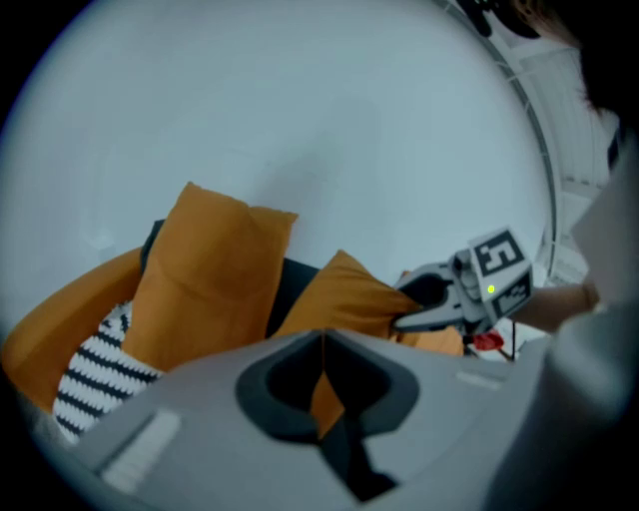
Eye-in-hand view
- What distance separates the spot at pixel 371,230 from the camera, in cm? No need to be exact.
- 54 centimetres
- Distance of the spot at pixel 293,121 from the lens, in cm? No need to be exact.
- 37 centimetres
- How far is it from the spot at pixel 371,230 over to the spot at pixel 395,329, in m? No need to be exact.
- 0.42 metres
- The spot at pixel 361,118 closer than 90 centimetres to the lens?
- yes
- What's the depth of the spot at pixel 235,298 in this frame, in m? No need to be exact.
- 0.29 metres
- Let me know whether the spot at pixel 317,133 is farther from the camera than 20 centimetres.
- yes
